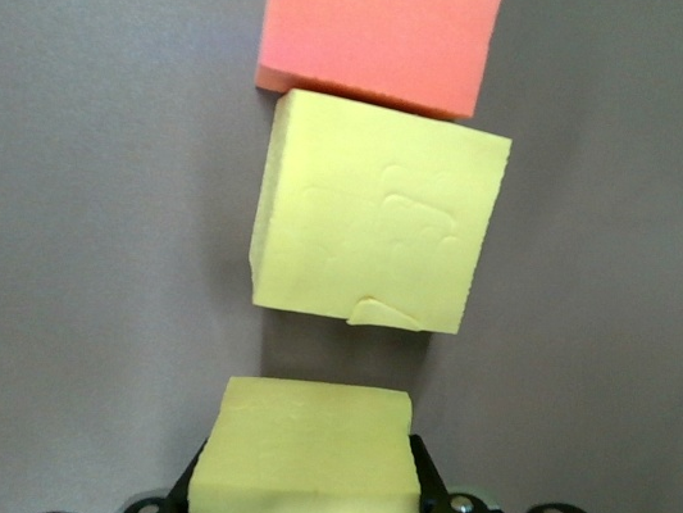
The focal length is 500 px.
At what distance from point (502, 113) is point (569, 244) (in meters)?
0.065

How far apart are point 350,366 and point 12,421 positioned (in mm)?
136

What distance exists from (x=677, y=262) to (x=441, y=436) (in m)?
0.137

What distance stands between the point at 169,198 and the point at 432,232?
3.90 inches

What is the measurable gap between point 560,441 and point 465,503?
154 millimetres

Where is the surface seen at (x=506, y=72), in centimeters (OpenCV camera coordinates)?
(6.4, -7.1, 19.3)

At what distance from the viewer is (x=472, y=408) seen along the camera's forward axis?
226 mm

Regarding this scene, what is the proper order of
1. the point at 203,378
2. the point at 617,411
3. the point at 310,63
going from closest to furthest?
the point at 310,63
the point at 203,378
the point at 617,411

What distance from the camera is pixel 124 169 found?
0.585ft

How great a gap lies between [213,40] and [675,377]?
0.261m

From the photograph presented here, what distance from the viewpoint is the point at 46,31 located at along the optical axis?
165mm

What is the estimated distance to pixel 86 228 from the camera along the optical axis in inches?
7.10

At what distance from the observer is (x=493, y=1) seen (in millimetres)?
130

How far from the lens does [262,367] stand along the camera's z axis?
7.98 inches

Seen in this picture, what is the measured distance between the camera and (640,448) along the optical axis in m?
0.248

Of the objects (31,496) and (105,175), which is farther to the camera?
(31,496)

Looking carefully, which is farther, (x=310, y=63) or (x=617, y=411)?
(x=617, y=411)

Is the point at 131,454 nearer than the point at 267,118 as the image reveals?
No

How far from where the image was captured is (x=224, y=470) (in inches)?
4.50

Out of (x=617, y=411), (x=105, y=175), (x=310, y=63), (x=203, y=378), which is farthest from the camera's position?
(x=617, y=411)

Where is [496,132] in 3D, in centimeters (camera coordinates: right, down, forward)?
(6.2, -4.9, 19.8)

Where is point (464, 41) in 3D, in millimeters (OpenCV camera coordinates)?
(32, -56, 132)

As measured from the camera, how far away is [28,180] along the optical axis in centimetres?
17.4
